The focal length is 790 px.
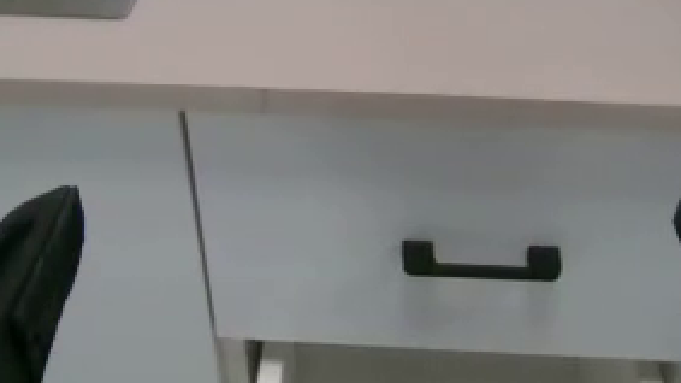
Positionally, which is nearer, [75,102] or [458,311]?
[75,102]

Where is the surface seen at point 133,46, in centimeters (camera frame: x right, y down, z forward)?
(-12.0, -8.2, 46.6)

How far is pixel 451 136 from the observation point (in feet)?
1.520

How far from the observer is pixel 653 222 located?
1.652ft

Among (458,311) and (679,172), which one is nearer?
(679,172)

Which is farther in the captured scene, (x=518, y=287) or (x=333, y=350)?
(x=333, y=350)

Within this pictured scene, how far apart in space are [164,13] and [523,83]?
0.221 meters

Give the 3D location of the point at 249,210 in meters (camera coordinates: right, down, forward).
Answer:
(-0.058, 0.014, 0.508)

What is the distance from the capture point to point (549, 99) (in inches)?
16.94

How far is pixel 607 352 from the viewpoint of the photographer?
23.05 inches

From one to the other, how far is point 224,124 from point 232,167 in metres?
0.032

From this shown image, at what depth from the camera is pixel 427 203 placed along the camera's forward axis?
0.499 meters

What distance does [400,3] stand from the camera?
512 mm

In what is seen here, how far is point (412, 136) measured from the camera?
0.464 meters

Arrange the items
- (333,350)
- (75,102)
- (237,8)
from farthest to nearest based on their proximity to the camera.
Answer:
(333,350), (237,8), (75,102)

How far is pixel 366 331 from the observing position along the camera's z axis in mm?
579

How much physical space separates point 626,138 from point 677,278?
0.132m

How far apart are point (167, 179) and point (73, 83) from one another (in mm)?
85

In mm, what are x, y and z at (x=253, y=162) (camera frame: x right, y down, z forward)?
(-52, -16, 482)

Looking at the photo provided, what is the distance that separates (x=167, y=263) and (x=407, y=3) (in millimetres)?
234

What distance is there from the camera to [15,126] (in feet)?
1.542

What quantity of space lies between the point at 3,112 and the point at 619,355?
1.493 feet

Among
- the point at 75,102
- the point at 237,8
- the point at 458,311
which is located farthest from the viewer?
the point at 458,311
